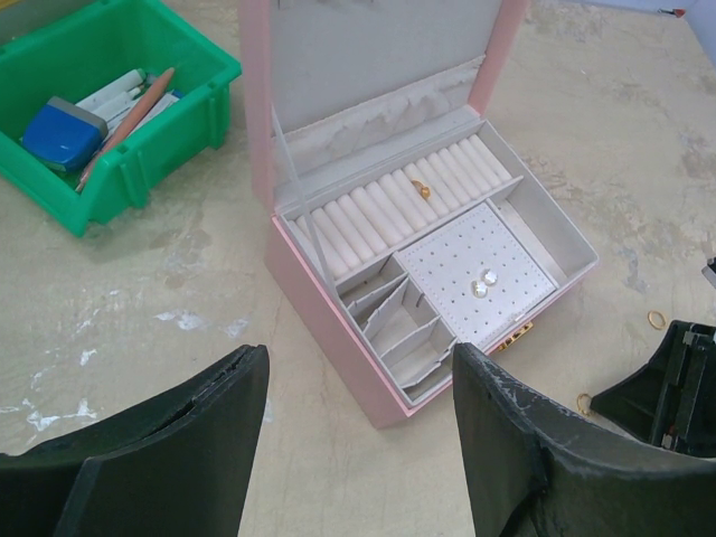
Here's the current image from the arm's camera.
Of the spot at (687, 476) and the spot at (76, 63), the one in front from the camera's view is the spot at (687, 476).
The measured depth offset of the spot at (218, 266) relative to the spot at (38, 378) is 0.064 m.
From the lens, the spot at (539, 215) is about 0.435 m away.
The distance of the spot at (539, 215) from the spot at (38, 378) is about 0.420 m.
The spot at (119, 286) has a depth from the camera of 0.382 m.
